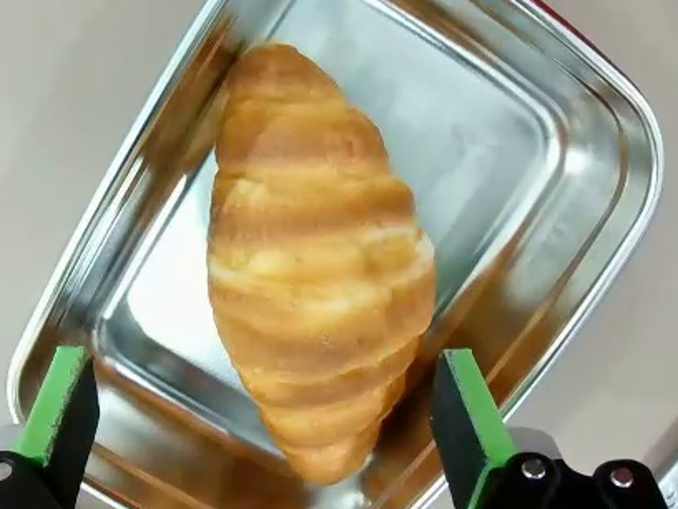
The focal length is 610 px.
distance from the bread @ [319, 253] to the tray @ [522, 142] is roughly 82 millimeters
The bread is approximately 64 millimeters in width.
